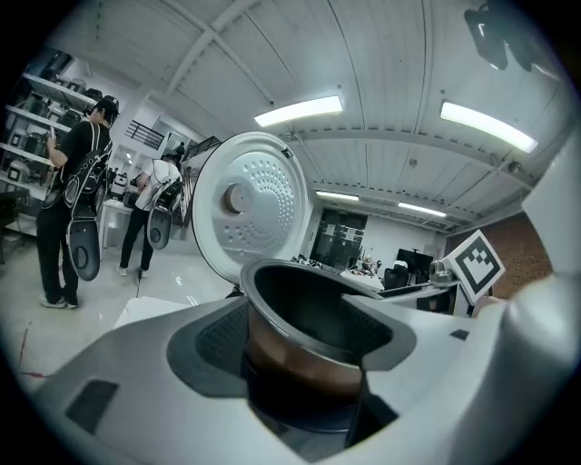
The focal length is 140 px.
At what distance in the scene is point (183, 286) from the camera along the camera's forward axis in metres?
1.525

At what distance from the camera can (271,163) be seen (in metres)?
0.229

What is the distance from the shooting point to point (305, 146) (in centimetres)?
230.3

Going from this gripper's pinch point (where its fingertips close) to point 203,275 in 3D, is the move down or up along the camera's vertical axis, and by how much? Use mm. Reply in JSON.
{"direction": "down", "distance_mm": 700}

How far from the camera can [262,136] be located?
185mm

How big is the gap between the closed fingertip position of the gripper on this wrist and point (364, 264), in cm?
300.9

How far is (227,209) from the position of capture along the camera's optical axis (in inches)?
6.95

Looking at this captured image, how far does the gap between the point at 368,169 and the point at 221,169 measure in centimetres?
315.7

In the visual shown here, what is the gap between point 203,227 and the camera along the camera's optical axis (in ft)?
0.459

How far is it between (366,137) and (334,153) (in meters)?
0.890

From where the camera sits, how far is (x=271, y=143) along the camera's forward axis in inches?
8.15

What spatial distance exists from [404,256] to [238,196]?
16.261 ft

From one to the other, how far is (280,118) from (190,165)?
19.261 ft

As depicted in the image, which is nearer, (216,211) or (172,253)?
(216,211)

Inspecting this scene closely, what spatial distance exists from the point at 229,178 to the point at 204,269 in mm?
2639

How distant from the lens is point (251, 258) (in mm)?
232

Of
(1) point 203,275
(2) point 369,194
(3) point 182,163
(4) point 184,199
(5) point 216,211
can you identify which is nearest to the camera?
(5) point 216,211

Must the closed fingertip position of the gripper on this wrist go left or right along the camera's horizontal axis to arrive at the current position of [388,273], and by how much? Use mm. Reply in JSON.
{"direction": "right", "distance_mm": 1526}

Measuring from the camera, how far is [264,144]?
0.198 m

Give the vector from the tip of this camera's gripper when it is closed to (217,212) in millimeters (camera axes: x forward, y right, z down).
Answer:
(52, -107, -77)

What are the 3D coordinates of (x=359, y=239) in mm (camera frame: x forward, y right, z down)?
(4306, 2204, 294)

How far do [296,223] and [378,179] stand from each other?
3276mm

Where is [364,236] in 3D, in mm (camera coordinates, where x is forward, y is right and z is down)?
(4213, 2322, 199)

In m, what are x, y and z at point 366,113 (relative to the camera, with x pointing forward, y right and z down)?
(1.325, 0.941, -1.537)

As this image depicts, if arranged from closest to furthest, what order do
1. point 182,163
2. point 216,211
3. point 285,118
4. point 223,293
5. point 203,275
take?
point 216,211 < point 285,118 < point 223,293 < point 203,275 < point 182,163

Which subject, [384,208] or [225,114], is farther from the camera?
[384,208]

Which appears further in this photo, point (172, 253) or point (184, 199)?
point (184, 199)
